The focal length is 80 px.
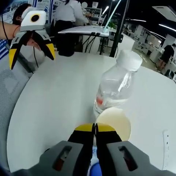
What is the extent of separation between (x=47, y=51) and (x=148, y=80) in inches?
19.25

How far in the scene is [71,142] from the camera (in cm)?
6.0

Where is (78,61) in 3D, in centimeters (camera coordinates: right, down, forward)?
(-4.8, -13.6, 37.3)

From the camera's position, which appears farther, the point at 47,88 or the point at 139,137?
the point at 47,88

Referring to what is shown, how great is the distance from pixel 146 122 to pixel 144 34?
5514mm

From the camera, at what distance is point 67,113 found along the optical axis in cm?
20.3

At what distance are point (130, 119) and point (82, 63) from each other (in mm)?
313

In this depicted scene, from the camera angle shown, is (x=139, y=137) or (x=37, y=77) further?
(x=37, y=77)

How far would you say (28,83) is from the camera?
25.5cm

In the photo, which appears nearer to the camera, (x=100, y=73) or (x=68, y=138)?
(x=68, y=138)

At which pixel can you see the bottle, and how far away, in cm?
(118, 86), 10.3 cm

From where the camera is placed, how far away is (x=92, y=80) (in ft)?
0.954

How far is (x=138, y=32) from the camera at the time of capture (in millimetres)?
3107

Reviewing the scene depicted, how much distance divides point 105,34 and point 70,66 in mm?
220

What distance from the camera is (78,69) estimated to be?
1.073 ft

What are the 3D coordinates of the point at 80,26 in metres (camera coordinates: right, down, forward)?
(-0.069, -0.492, 0.481)

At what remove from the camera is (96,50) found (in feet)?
5.349

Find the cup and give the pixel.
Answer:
(114,124)

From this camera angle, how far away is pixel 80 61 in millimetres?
372
